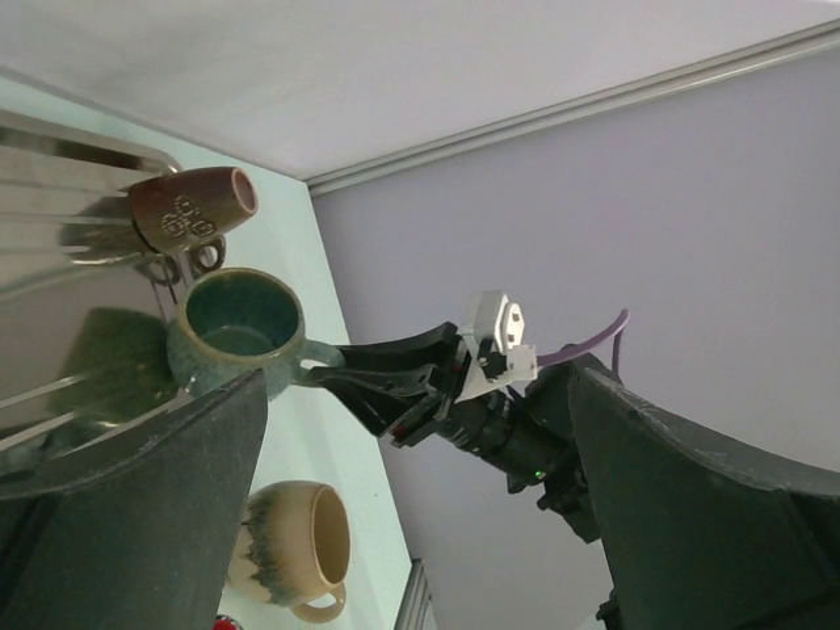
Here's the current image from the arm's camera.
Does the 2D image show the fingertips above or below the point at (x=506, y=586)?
above
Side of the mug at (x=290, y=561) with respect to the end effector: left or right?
left
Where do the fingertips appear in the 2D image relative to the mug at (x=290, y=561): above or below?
above
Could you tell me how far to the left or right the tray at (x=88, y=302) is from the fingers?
231 mm to the left
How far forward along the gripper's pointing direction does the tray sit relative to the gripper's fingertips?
152 mm
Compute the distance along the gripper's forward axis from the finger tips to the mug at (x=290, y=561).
21 mm
